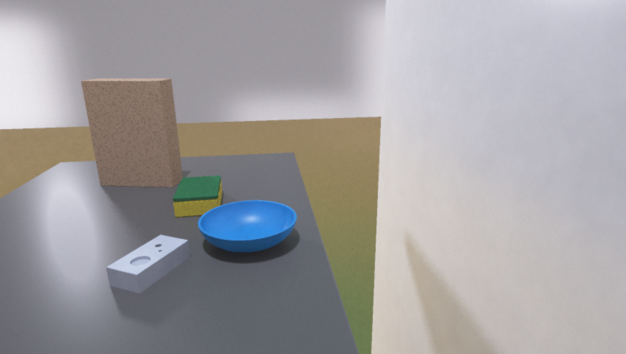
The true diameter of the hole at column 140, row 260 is 0.8 inches.
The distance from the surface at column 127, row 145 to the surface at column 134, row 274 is 14.5 inches.
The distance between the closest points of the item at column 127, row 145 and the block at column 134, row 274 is 9.6 inches.
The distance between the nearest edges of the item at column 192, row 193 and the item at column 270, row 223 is 1.7 inches.
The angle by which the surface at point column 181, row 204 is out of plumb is 2°.
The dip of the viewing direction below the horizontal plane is 18°.
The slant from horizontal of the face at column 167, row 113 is 89°.
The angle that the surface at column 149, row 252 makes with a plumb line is 89°.
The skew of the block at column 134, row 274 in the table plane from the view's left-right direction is 68°.
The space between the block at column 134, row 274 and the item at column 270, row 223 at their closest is 0.7 inches.
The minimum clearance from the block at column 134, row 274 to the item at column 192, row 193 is 4.0 inches.
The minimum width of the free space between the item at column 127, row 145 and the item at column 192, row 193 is 1.9 inches.
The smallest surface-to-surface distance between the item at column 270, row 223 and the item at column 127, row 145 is 8.2 inches.
